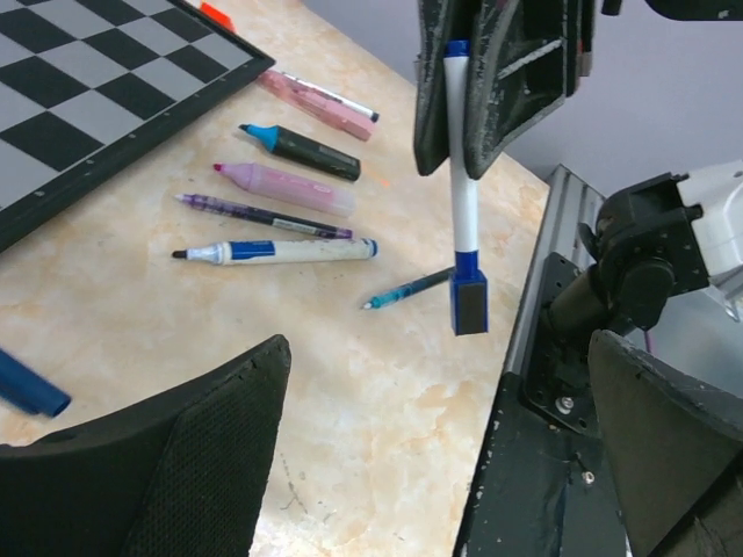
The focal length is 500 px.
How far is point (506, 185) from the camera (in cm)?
57.3
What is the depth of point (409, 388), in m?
0.329
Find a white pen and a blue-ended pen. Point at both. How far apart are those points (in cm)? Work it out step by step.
White pen: pixel (295, 250), depth ≈ 33.1 cm
Blue-ended pen: pixel (404, 290), depth ≈ 37.4 cm
Difference in the image plane ≈ 7.4 cm
Depth difference = 37.4 − 33.1 = 4.3 cm
Total distance = √(difference in the image plane² + depth difference²) = √(7.4² + 4.3²) = 8.6 cm
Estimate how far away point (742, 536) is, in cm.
7.5
